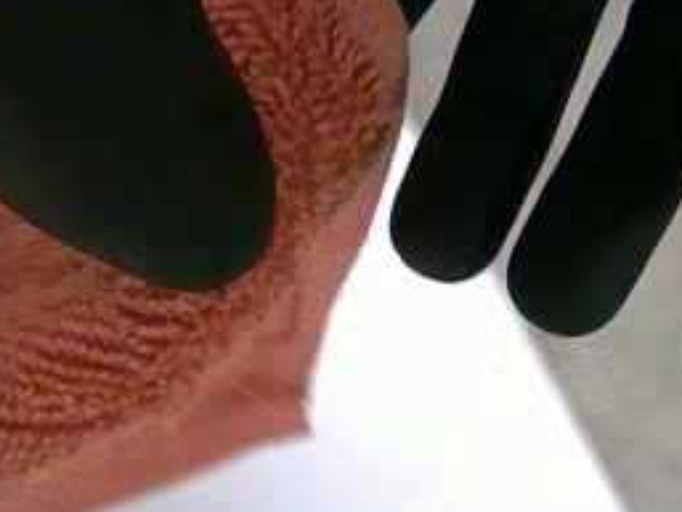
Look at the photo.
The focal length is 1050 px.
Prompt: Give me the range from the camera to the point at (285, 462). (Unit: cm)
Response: 46.8 centimetres.

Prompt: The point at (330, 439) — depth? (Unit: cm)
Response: 50.1 centimetres.

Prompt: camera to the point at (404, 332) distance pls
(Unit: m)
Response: 0.606 metres.

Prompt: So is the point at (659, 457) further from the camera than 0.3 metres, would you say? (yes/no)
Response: Yes.

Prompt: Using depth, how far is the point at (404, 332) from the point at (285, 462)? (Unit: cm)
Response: 15.9 centimetres.

